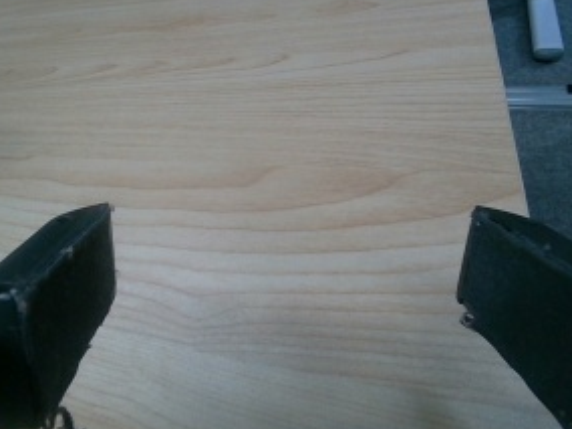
1. From the viewpoint of this shot, is the surface at (148,297) under 6 centimeters away?
No.
2. I'm checking: the surface at (228,297) further than 9 centimeters from the camera?
Yes.
3. What is the depth value of the surface at (355,1)? Round it.
30 centimeters.
4. Which has the larger distance to the camera, the surface at (190,319) or the surface at (351,13)?
The surface at (351,13).
5. Tell me the distance from the viewpoint to the surface at (222,238). Round it.
16 centimeters.
6. I'd like the distance from the camera to the surface at (367,186). Round it.
17 centimeters.
